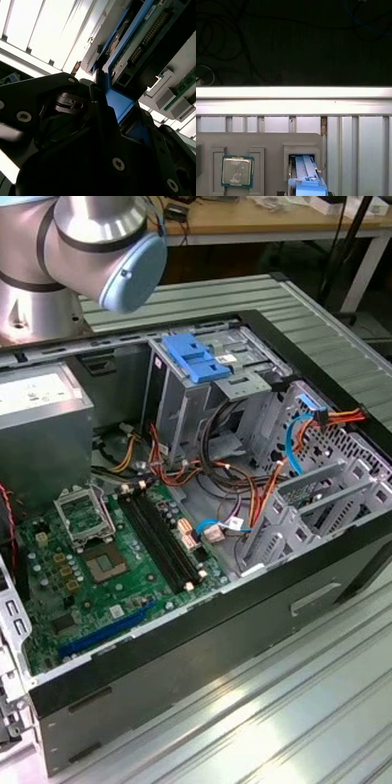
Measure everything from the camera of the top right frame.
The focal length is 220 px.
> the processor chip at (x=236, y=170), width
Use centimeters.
3.6 cm
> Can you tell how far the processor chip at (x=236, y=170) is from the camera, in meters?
0.252 m
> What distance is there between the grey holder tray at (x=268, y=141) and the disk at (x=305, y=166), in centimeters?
9.1 cm
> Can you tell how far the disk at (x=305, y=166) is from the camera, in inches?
7.3 in
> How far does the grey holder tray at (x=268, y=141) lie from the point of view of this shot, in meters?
0.264 m
